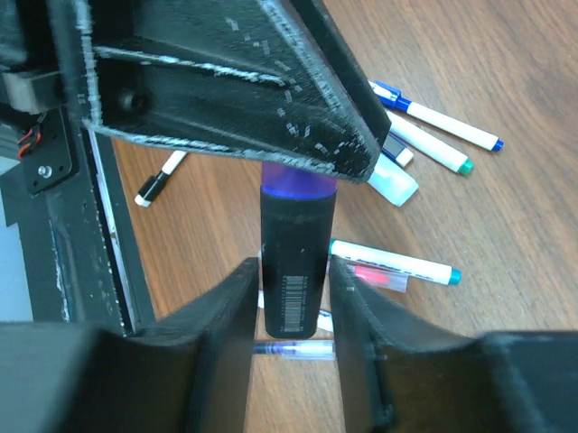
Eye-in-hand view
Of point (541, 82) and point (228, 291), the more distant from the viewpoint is point (541, 82).
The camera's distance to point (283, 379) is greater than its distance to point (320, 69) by twenty centimetres.
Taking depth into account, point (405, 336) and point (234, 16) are eight centimetres apart.
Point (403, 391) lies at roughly five centimetres from the camera.
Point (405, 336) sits seven centimetres from the camera.
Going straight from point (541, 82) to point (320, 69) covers twenty-four centimetres.
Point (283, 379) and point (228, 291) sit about twenty-one centimetres from each other.
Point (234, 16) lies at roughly nine centimetres from the camera.
